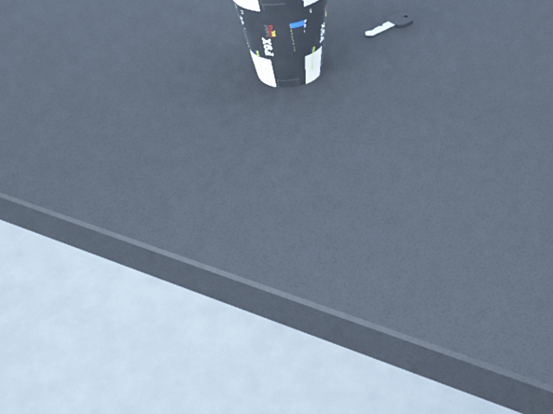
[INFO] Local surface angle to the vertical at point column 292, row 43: 8 deg
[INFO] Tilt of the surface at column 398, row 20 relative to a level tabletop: 2 deg
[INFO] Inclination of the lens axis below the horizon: 42 deg
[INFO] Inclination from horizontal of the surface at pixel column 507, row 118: 0 deg
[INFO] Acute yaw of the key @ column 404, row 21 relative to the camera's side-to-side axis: 35 deg
